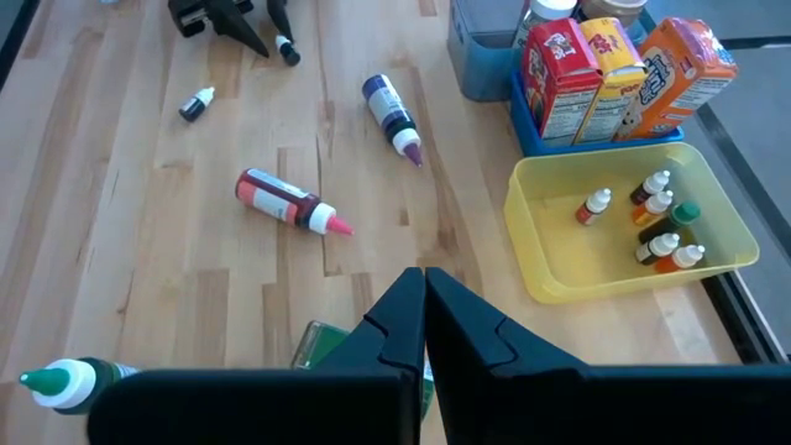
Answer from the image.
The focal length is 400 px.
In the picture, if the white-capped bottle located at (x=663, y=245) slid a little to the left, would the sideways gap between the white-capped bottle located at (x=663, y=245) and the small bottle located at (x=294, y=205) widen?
no

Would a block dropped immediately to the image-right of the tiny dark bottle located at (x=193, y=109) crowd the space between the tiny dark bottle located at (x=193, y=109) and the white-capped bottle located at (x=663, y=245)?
yes

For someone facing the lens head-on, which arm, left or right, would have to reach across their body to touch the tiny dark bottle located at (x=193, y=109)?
left

